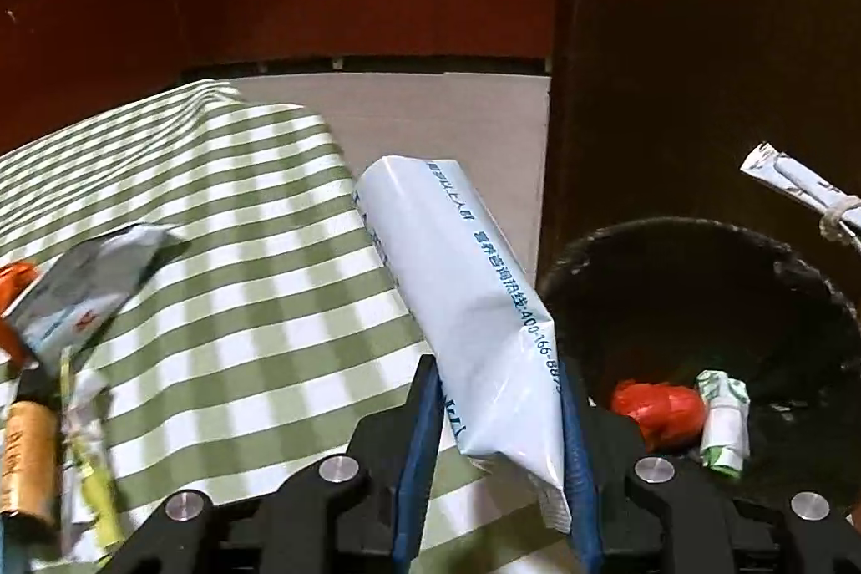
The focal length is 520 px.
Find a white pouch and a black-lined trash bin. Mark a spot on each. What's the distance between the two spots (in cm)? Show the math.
White pouch: pixel (468, 297), depth: about 11.8 cm
Black-lined trash bin: pixel (668, 297), depth: about 34.2 cm
Offset in the image plane: about 12.5 cm
Depth offset = 34.2 - 11.8 = 22.4 cm
Distance = sqrt(offset in the image plane^2 + depth offset^2) = sqrt(12.5^2 + 22.4^2) = 25.7 cm
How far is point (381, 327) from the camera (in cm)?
18.8
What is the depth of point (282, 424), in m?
0.155
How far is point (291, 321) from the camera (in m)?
0.187
